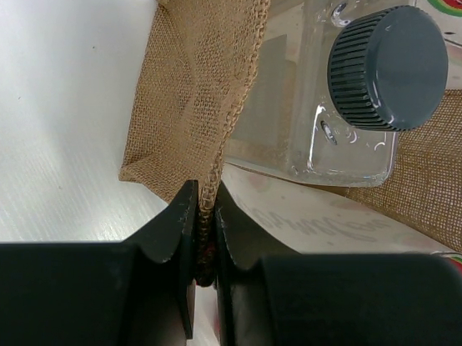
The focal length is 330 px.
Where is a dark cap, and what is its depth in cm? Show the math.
Location: (387, 66)
Opposite edges: (387, 9), (387, 130)
Apparent span = 130 − 9 = 121 px
Real span ≈ 3.3 cm
Distance = focal length × real span / apparent span = 330 × 3.3 / 121 = 9.0 cm
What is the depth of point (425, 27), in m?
0.089
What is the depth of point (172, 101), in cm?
20.4
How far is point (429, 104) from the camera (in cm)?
9.1
